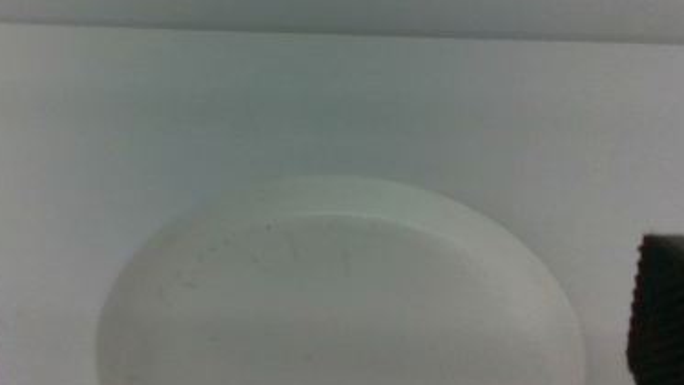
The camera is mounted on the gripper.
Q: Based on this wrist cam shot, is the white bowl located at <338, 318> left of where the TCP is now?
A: No.
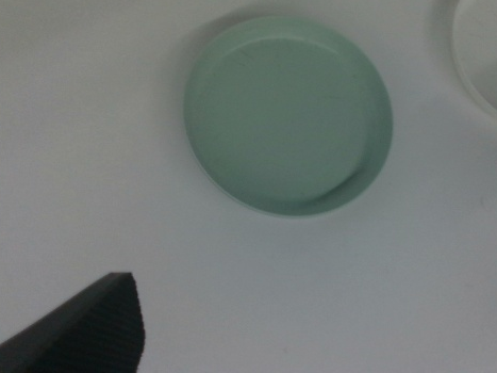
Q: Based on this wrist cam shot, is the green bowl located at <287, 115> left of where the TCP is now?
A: Yes.
